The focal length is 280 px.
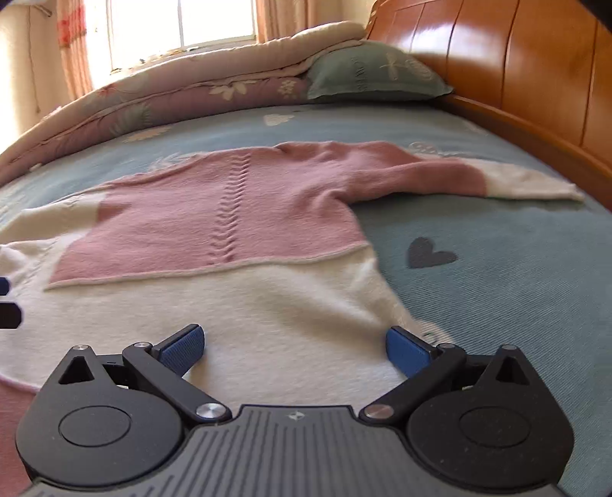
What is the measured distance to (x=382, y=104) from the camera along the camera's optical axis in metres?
0.698

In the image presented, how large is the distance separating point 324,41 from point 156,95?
0.576 m

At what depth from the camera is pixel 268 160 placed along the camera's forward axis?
351 mm

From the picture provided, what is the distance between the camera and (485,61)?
0.473 meters

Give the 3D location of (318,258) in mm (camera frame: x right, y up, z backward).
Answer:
(15, 3, -200)

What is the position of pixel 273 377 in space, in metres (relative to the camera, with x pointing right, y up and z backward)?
(-0.012, -0.061, -0.142)

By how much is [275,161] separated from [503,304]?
30.2 cm

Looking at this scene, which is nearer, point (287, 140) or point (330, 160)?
point (330, 160)

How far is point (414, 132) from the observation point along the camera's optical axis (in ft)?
1.496

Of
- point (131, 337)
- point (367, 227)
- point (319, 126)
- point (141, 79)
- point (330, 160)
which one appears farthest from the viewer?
point (141, 79)

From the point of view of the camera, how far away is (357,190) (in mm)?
255

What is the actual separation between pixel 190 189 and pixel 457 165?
308mm

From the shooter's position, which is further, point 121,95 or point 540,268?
point 121,95

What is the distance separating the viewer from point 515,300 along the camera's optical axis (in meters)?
0.152

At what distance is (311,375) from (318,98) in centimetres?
76.7

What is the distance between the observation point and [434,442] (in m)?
0.043

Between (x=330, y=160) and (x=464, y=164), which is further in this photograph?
(x=330, y=160)

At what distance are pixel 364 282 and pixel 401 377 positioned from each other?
0.066m

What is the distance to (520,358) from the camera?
0.218ft

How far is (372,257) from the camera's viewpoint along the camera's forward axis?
188 millimetres

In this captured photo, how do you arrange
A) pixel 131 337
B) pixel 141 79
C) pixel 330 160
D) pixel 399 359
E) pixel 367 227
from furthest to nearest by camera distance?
pixel 141 79 > pixel 330 160 > pixel 367 227 > pixel 131 337 > pixel 399 359

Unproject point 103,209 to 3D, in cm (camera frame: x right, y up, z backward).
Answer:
(-23.7, 6.5, -28.8)
